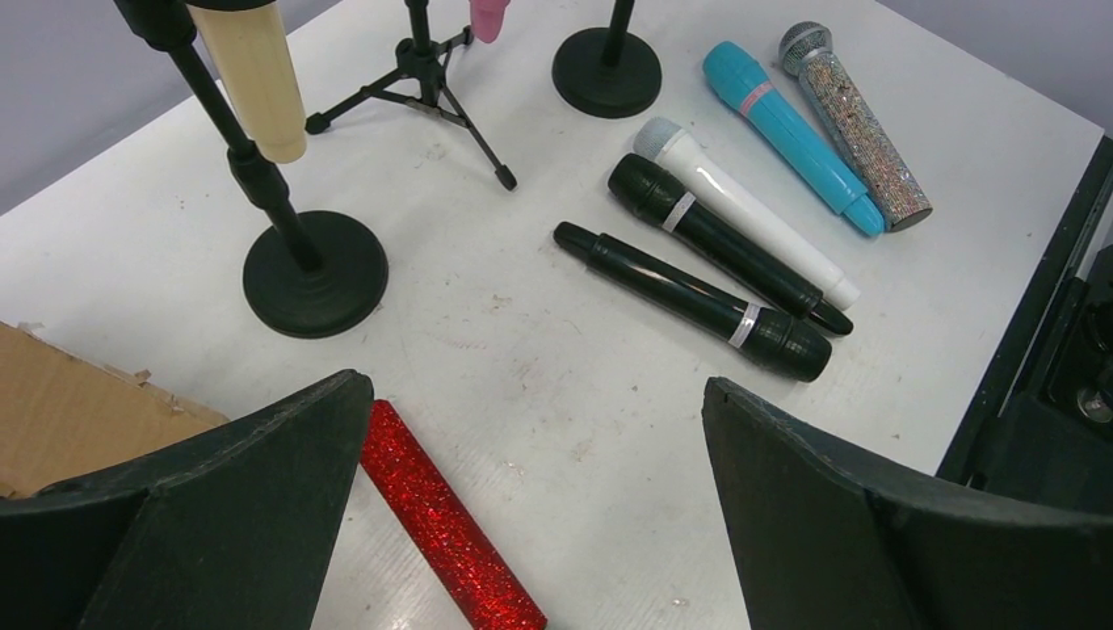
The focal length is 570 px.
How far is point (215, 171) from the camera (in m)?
0.488
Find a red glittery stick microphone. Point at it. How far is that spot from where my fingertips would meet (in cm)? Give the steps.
Where the fingertips would meet: pixel (533, 386), depth: about 14.9 cm
Red glittery stick microphone: pixel (439, 519), depth: about 36.3 cm
Ahead = object depth - fingertip depth = 36.3 - 14.9 = 21.4 cm
Right of the fingertips: about -6.8 cm
Down from the fingertips: about 10.9 cm
Distance = sqrt(ahead^2 + right^2 + down^2) = sqrt(21.4^2 + (-6.8)^2 + 10.9^2) = 25.0 cm
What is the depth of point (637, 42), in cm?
57.1
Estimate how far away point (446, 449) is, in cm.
41.4
